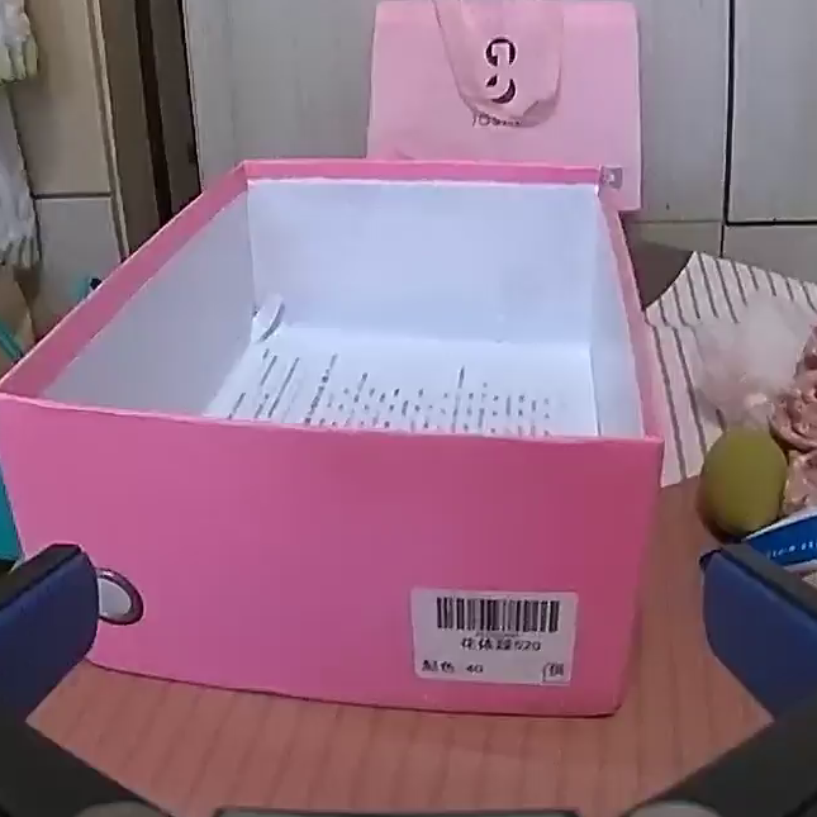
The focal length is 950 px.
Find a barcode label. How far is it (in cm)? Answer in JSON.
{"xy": [494, 631], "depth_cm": 27.3}
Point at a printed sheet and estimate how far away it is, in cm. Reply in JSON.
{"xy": [421, 394], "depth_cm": 49.0}
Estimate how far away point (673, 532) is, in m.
0.383
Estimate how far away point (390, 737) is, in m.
0.286
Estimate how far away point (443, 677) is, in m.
0.285
